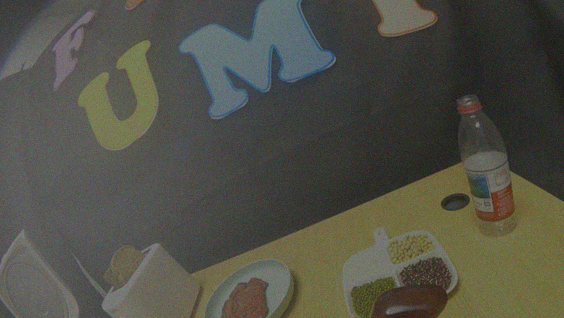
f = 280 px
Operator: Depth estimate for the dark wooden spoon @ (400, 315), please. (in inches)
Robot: Approx. 3.0 inches.
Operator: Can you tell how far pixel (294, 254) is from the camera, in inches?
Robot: Approx. 21.1 inches.
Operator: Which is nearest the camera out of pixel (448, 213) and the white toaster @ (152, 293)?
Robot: Pixel (448, 213).
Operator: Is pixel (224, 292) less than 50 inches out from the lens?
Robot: Yes.
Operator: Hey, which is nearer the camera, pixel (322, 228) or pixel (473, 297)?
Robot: Pixel (473, 297).
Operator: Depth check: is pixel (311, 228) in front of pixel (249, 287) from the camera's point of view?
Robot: No.
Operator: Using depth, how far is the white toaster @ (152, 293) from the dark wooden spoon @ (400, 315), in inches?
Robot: Approx. 21.3 inches.
